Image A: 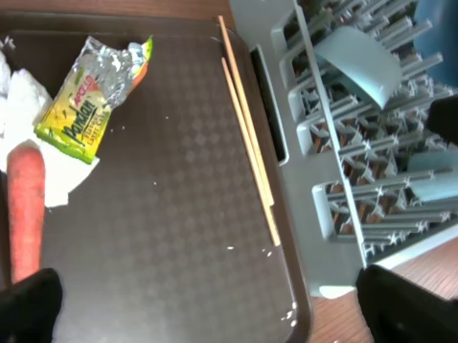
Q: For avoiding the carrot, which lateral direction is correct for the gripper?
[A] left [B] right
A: B
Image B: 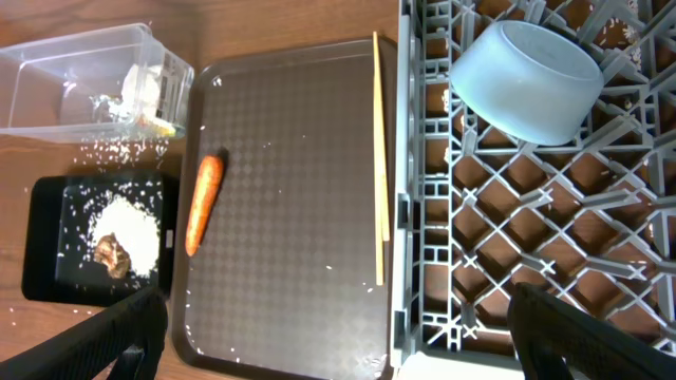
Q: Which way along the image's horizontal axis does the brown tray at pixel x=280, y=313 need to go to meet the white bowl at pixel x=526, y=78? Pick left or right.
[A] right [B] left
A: A
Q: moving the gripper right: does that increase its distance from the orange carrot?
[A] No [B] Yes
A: B
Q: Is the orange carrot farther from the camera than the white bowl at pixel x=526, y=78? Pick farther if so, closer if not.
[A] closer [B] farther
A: B
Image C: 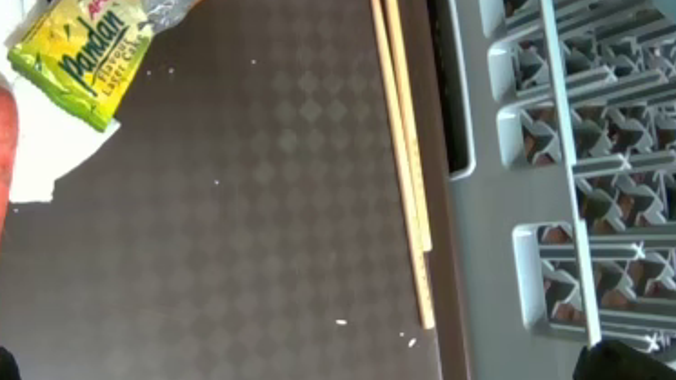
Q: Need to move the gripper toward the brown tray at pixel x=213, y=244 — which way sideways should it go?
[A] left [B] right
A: A
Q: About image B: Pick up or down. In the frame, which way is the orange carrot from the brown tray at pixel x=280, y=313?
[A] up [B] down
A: A
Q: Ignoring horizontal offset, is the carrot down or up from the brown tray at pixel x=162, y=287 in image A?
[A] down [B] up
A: B
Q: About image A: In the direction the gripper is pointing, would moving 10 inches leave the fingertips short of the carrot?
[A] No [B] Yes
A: A
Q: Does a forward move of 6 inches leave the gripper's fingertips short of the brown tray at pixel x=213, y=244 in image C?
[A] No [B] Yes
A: B
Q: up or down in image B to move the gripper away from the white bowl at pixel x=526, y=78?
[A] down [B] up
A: A
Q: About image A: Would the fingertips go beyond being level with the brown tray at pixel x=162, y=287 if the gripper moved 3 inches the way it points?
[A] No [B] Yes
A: A
